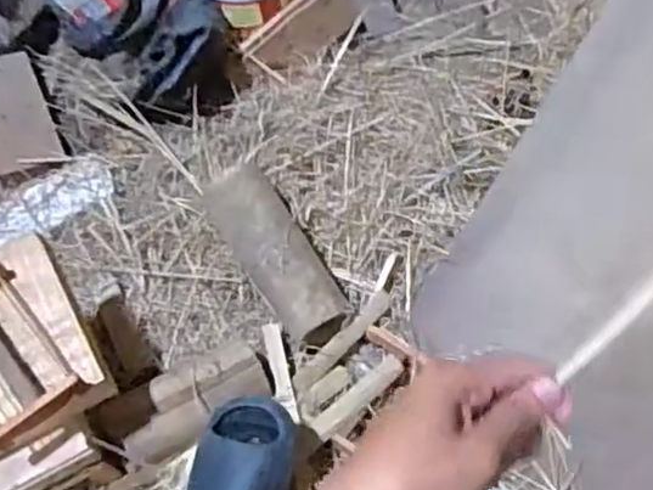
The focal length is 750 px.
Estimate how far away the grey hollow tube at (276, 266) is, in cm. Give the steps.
Opposite edges: (222, 174), (330, 338)
Real size ~ 24.6 cm
Apparent size = sqrt((330 - 222)**2 + (338 - 174)**2) = 196 px
Distance = focal length * real size / apparent size = 750 * 24.6 / 196 = 94.1 cm
